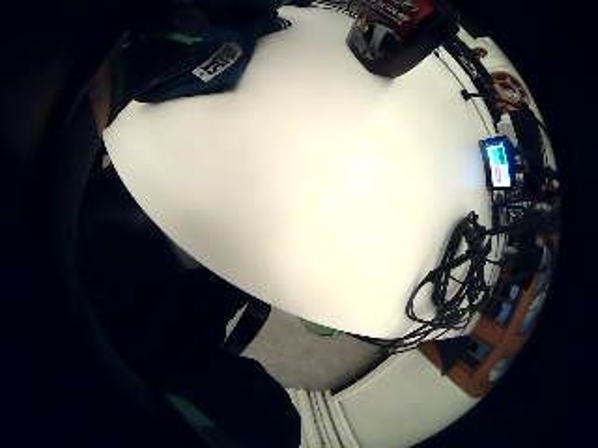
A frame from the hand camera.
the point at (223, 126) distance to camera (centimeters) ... 9.6
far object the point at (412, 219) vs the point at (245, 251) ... point at (412, 219)
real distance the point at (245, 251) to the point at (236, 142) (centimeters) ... 8.8
